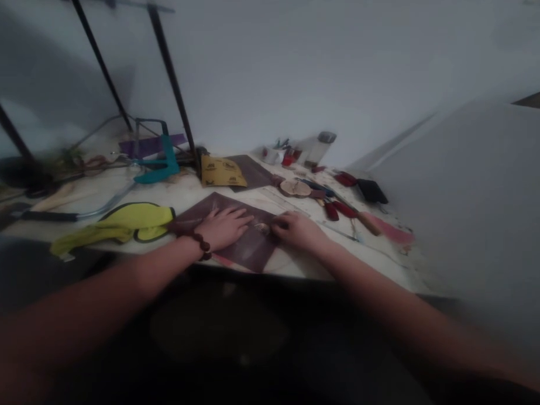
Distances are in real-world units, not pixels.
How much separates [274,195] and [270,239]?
0.732 feet

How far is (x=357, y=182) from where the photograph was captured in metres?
0.80

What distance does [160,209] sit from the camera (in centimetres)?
42.7

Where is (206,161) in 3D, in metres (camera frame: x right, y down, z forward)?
(-0.219, -0.189, 0.615)

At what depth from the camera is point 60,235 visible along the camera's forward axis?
0.35m

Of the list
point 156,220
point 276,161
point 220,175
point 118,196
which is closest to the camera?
point 156,220

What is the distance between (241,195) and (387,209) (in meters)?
0.53

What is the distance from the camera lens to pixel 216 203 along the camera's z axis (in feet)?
1.77

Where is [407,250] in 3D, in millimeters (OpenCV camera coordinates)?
(393, 184, 579)

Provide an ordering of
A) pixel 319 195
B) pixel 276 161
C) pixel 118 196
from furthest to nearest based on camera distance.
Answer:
pixel 276 161, pixel 319 195, pixel 118 196

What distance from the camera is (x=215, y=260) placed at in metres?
0.41

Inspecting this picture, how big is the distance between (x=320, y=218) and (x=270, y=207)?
16.5 centimetres

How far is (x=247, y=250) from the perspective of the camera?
17.49 inches

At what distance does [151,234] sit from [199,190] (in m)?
0.22

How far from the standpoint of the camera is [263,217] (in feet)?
1.78

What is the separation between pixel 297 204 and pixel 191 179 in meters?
0.38

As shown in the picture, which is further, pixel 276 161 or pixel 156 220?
pixel 276 161

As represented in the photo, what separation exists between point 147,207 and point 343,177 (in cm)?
74.5

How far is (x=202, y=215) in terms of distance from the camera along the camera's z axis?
48.2cm

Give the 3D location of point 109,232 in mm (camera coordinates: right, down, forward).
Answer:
(-347, 85, 366)

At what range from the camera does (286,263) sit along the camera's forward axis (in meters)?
0.44

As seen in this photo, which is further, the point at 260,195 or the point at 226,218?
the point at 260,195

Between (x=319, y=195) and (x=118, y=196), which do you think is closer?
(x=118, y=196)
